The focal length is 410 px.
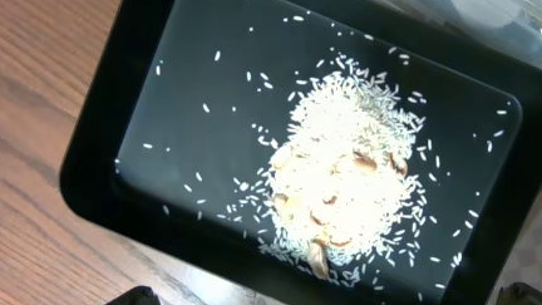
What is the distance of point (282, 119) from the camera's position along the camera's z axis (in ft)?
0.92

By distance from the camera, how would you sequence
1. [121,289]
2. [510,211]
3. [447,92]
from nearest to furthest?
[510,211]
[447,92]
[121,289]

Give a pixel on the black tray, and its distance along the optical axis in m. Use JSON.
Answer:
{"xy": [97, 151], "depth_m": 0.285}

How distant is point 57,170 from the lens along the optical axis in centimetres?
31.3

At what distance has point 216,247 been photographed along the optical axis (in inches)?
11.24

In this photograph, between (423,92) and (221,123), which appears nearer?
(423,92)

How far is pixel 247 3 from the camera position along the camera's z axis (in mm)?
282

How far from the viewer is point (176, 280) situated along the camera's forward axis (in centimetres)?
30.2

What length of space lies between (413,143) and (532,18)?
0.368ft

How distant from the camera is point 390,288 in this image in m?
0.28

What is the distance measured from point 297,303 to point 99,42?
22.4 cm

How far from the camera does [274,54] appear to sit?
0.28 meters

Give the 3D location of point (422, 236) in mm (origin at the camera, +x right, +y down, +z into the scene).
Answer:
(104, 58, 269)

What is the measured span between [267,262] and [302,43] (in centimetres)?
15.2

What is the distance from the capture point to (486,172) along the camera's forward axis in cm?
26.0

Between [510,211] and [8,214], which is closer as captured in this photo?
[510,211]

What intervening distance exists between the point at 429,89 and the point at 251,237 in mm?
159

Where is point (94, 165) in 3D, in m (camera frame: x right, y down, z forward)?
(-0.115, 0.009, 0.287)
